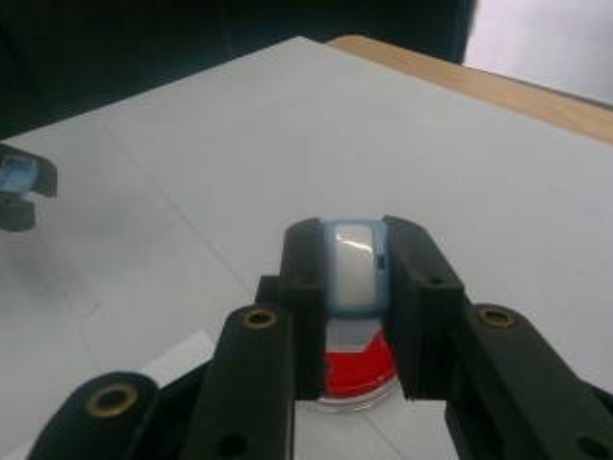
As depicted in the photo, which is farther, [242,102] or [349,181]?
[242,102]

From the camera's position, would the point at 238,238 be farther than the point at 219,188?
No

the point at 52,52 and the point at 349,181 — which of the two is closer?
the point at 349,181

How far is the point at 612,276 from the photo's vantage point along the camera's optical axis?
0.235 m

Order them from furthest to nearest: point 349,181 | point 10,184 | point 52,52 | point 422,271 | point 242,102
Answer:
point 52,52, point 242,102, point 349,181, point 10,184, point 422,271

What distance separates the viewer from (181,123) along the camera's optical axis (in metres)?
0.423

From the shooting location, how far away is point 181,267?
0.276 metres

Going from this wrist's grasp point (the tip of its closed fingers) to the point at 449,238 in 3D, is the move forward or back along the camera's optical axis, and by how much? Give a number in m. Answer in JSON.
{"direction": "forward", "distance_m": 0.158}

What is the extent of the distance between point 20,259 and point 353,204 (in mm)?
241

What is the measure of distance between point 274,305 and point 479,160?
11.90 inches

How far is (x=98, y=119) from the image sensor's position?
0.445 m

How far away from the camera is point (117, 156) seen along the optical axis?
38.9cm

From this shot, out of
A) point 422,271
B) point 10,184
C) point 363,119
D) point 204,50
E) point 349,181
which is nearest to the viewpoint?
point 422,271

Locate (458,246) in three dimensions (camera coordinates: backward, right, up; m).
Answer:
(-0.265, 0.098, -0.010)

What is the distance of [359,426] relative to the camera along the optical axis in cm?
19.0

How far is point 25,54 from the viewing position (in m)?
0.956

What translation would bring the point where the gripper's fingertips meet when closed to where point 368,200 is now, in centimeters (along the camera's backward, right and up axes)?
(-19.5, 3.5, 2.8)

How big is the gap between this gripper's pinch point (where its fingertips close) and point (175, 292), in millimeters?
178

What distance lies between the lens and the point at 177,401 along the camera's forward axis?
6.4cm

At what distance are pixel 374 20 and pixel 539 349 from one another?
1414mm

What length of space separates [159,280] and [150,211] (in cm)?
7.7

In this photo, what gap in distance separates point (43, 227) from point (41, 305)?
0.084 m

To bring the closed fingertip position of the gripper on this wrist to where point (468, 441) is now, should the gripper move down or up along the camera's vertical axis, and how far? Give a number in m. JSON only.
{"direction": "down", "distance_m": 0.028}

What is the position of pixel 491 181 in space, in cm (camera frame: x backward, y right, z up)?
(-31.0, 13.9, 3.7)

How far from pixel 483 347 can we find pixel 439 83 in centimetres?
47.6

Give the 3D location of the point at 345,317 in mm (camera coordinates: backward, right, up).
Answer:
(-88, 8, -18)

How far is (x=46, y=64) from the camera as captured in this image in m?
0.982
